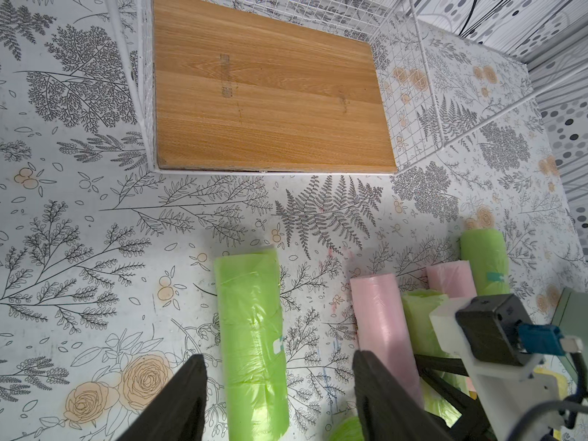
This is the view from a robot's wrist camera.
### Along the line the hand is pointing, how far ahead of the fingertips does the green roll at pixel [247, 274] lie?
roughly 0.100 metres

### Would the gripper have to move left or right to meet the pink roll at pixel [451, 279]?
right

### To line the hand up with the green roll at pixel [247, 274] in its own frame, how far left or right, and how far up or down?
left 0.024 metres and down 0.039 metres

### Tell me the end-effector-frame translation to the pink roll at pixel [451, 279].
right 0.205 metres, down 0.102 metres and forward 0.171 metres

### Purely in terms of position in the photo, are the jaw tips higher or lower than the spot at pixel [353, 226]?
lower

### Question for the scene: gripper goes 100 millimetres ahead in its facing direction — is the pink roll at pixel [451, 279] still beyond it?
yes

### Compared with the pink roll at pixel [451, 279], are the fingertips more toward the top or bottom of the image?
bottom

